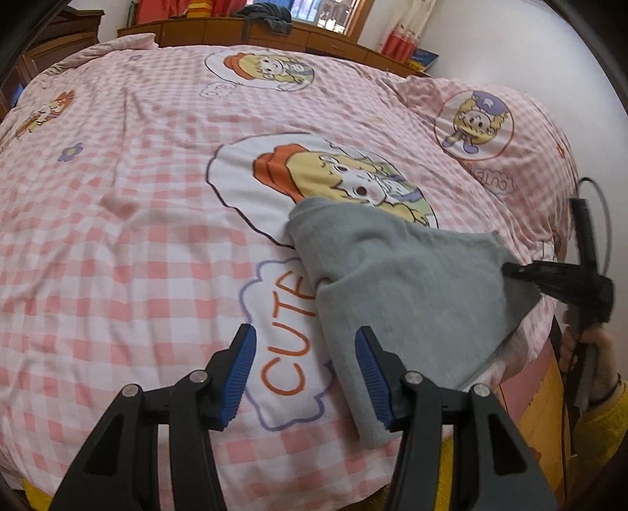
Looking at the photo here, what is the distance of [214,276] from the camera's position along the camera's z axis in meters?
0.180

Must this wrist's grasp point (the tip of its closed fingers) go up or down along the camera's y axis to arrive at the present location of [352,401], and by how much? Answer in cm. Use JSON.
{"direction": "down", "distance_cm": 5.1}

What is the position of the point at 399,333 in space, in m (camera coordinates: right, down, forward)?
(0.075, 0.051, 0.173)

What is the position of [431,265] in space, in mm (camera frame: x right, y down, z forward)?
(133, -4, 226)

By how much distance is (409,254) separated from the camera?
0.213 meters

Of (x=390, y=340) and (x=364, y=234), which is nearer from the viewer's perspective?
(x=390, y=340)

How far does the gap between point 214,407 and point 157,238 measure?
0.166m

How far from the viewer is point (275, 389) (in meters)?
0.144

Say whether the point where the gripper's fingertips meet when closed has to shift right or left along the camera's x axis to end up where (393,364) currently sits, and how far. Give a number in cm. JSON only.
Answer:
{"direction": "right", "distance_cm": 3.5}

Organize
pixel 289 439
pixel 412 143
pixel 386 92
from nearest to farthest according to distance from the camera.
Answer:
pixel 289 439
pixel 412 143
pixel 386 92

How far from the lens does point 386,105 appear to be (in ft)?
2.289

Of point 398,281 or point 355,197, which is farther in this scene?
point 355,197

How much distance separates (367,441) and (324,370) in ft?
0.200

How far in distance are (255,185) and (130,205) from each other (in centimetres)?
13.8

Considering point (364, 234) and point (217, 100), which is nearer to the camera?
point (364, 234)

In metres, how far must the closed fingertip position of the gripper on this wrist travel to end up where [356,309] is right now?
0.054

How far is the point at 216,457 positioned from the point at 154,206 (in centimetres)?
21.0

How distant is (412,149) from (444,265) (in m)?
0.433

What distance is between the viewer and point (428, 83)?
0.611 m

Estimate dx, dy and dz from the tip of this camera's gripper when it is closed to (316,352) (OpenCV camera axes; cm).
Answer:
(1.0, 2.5, 3.5)

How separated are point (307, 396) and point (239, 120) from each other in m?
0.408

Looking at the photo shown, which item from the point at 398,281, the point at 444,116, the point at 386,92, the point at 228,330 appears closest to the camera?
the point at 228,330

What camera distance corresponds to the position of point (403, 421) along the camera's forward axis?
2.42 inches

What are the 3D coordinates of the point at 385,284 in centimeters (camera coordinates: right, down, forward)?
(6.6, 1.2, 18.6)

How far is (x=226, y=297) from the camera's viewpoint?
17.3 cm

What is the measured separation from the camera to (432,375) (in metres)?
0.167

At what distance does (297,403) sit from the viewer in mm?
141
